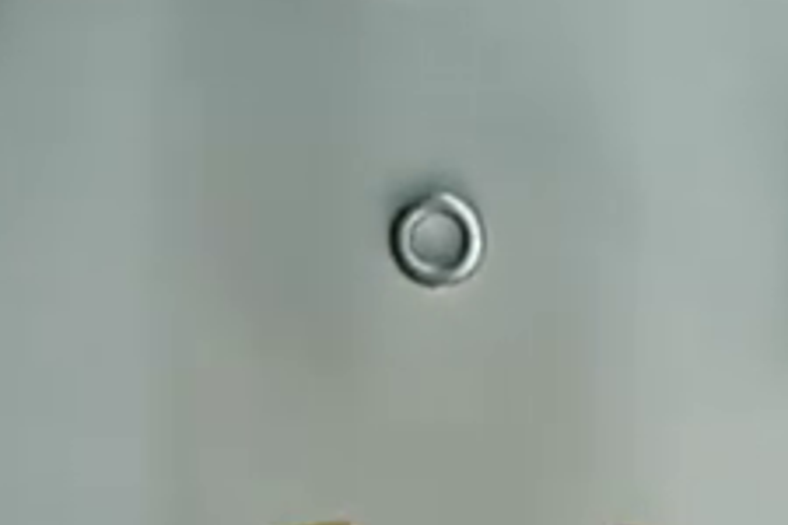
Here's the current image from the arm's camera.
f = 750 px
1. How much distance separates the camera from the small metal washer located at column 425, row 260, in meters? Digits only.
0.151
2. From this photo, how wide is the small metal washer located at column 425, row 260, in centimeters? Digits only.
1.9
